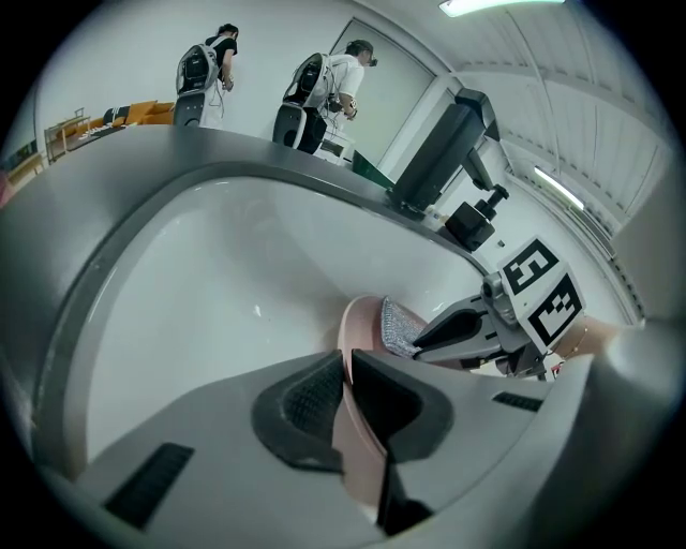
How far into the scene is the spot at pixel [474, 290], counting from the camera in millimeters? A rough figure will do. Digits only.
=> 268
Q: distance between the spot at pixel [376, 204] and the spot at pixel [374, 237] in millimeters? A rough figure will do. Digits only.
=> 37
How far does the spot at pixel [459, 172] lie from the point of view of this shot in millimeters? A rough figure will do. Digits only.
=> 2833
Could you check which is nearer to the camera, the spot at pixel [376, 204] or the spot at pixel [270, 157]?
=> spot at pixel [270, 157]
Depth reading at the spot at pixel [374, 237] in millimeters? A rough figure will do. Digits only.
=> 177
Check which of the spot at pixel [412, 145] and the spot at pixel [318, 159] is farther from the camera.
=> spot at pixel [412, 145]
